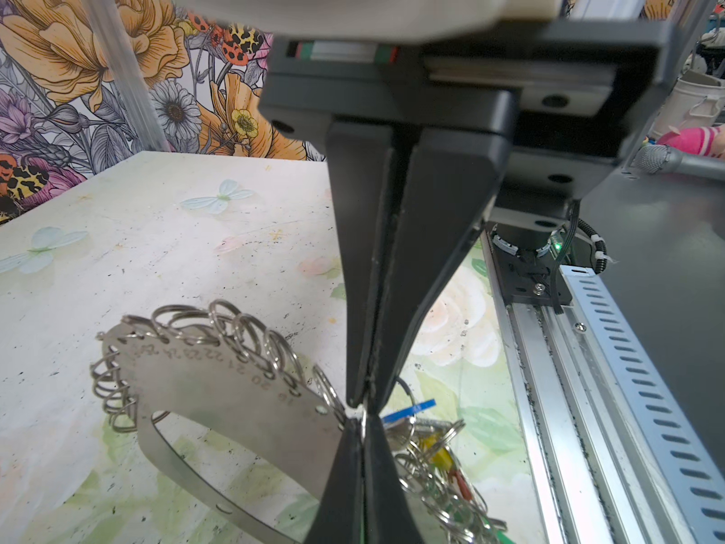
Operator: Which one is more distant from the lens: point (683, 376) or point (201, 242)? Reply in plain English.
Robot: That's point (201, 242).
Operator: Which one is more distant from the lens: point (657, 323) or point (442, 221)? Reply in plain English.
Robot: That's point (657, 323).
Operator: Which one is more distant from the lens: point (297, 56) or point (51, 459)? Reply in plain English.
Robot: That's point (51, 459).
